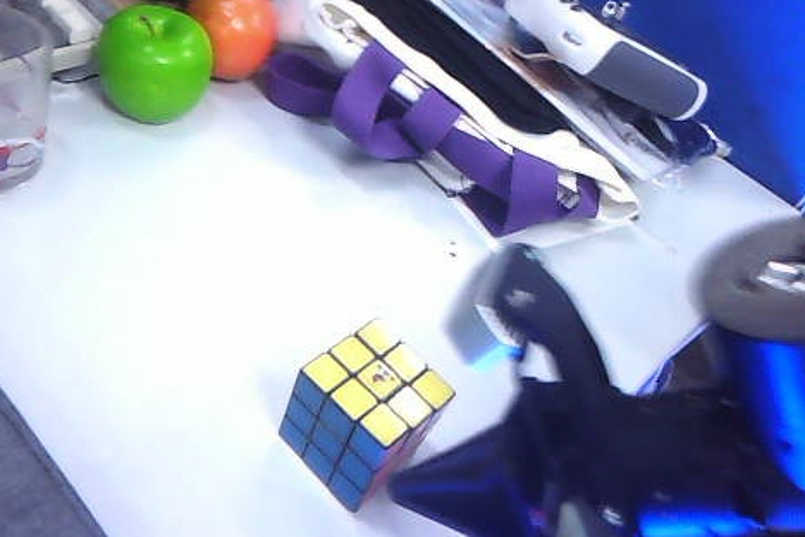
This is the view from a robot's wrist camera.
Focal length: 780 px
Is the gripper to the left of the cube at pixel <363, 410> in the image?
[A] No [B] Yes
B

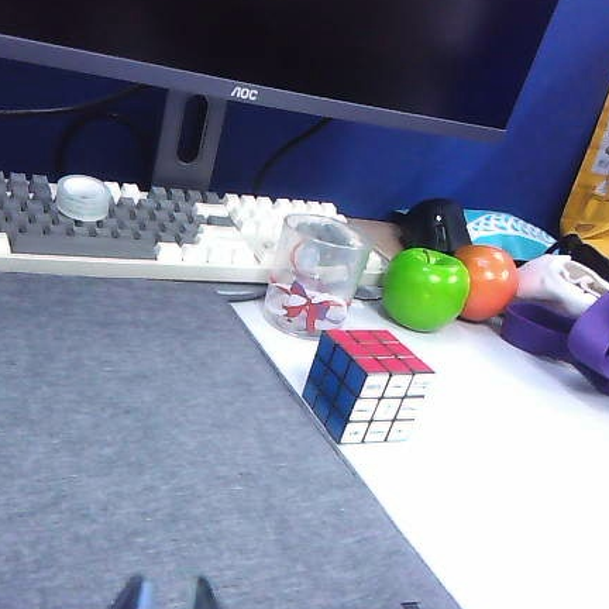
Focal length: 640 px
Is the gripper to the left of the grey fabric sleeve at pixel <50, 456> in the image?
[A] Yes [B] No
B

